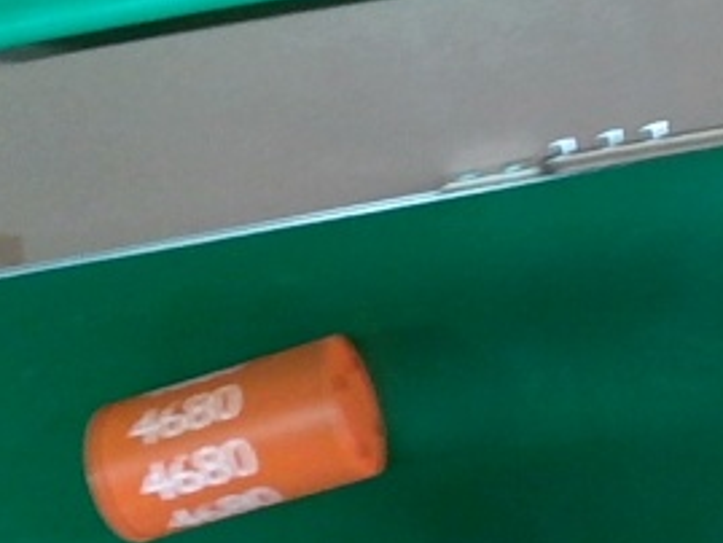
the spot at pixel x=28, y=498 camera depth ... 363 millimetres
measured depth of the spot at pixel x=638, y=211 ... 317 millimetres
depth at the spot at pixel x=95, y=302 ... 348 millimetres
camera proximity the spot at pixel x=176, y=399 vs the spot at pixel x=270, y=162 ... the spot at pixel x=176, y=399
depth to the spot at pixel x=143, y=452 ... 315 millimetres
